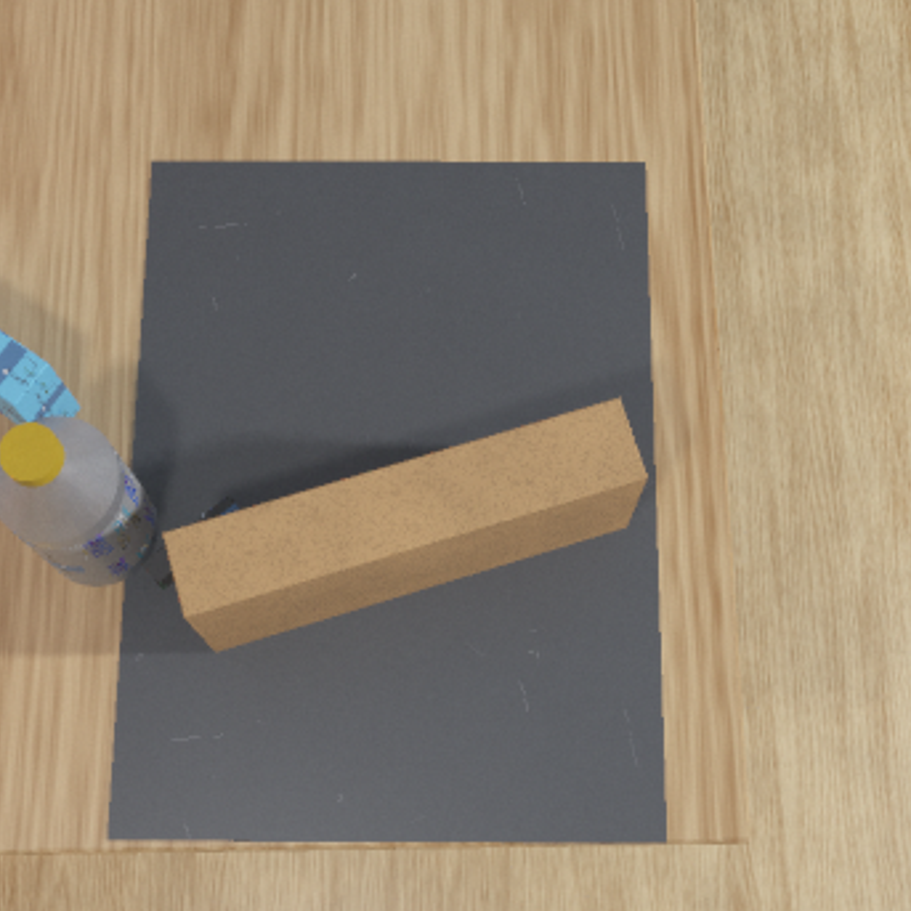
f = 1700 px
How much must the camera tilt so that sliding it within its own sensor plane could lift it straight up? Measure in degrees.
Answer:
75
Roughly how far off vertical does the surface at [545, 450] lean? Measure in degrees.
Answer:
90
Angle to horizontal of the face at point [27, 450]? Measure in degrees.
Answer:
0
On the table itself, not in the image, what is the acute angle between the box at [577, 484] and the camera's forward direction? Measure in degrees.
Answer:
73
